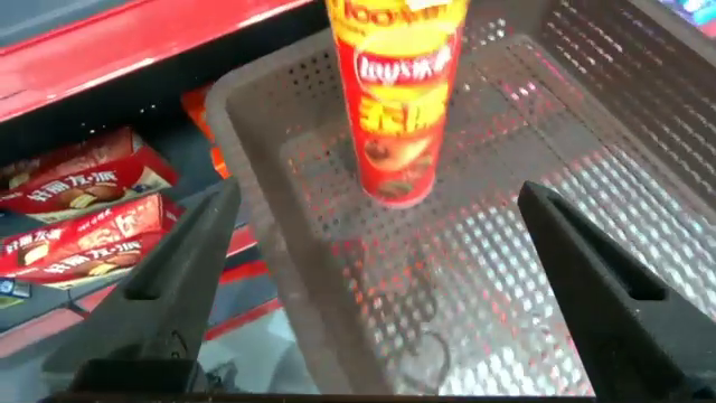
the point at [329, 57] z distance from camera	33 centimeters
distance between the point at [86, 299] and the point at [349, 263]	52 centimeters
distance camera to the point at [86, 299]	60 centimeters
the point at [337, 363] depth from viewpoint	22 centimeters
